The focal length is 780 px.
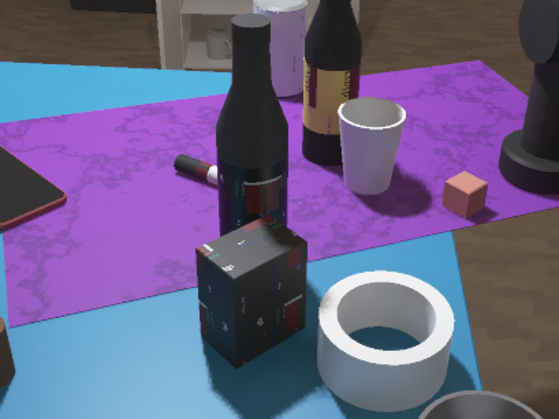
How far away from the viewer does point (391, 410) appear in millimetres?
579

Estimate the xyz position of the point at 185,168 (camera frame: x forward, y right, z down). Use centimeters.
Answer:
(83.2, -9.8, -4.4)

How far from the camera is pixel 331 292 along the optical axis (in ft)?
2.020

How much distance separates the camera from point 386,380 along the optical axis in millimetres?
562

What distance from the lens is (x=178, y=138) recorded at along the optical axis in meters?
0.906

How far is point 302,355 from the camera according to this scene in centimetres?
62.8

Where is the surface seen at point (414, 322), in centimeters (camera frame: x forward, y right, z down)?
(63.4, 11.0, 9.2)

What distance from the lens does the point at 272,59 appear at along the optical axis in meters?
0.957

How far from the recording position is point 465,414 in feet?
1.553

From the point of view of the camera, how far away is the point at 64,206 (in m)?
0.794

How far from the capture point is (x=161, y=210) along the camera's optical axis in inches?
31.04

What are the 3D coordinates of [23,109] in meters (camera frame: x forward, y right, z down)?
(0.961, -0.304, -0.120)
